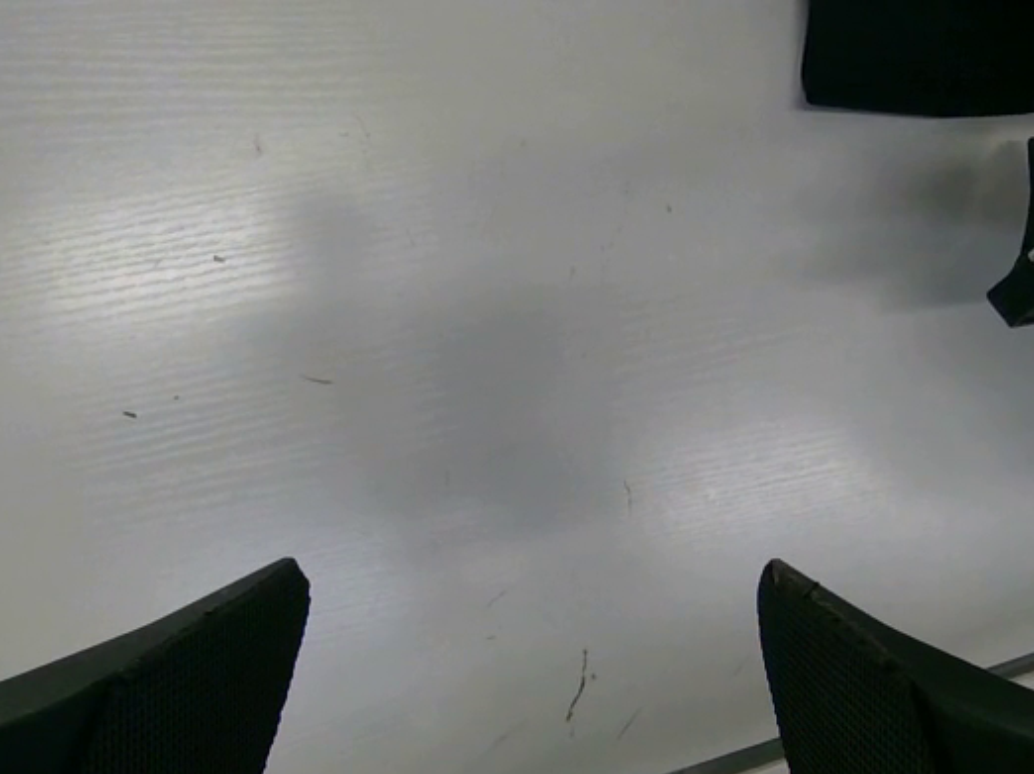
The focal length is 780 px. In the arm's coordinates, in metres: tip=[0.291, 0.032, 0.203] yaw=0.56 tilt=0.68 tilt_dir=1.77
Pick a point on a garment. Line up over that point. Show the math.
Garment: pixel (912, 58)
Spot straight below the gripper: (422, 409)
Error right in the image ≈ 0.218 m
Error up in the image ≈ 0.149 m
Image right, in the arm's axes = (cos(yaw), sin(yaw)) = (cos(0.56), sin(0.56)) = (0.847, 0.531)
Image up, in the arm's axes = (-sin(yaw), cos(yaw)) = (-0.531, 0.847)
Move = error right · image right + error up · image up = 0.218 · (0.847, 0.531) + 0.149 · (-0.531, 0.847) = (0.106, 0.242) m
New position = tip + move = (0.291, 0.032) + (0.106, 0.242) = (0.397, 0.274) m
Length of the move = √(0.106² + 0.242²) = 0.264 m
Lined up already (within 0.02 m)? 0.264 ≥ 0.02, so no
